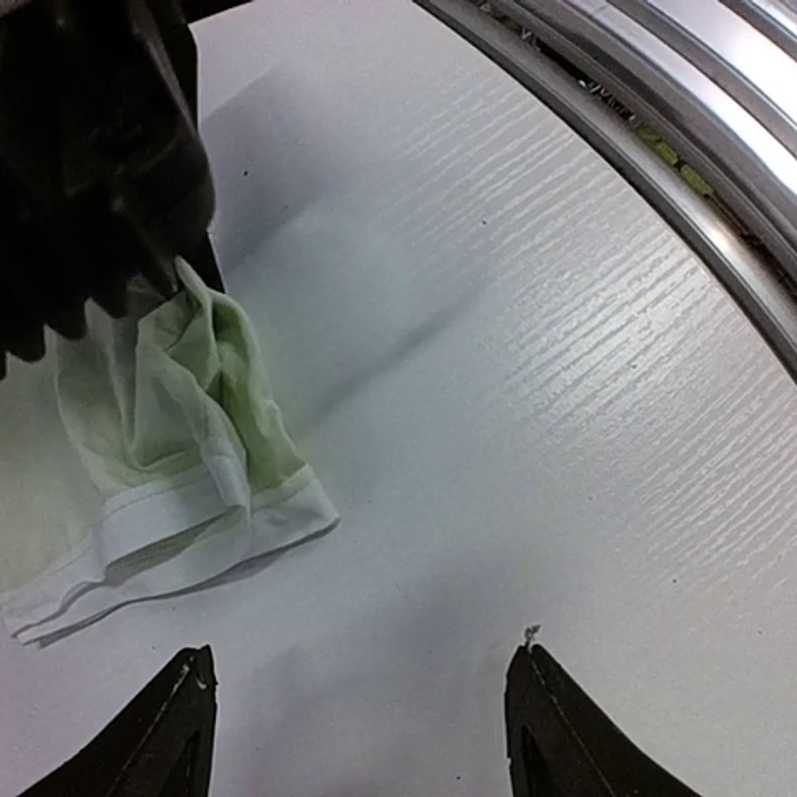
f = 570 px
the cloth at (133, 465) left-right relation to gripper ... left
the cloth range from camera (millimetres) ... 151
wrist-cam vertical offset from the gripper's centerline to the cloth (millimetres; use signs: + is up) ... 3
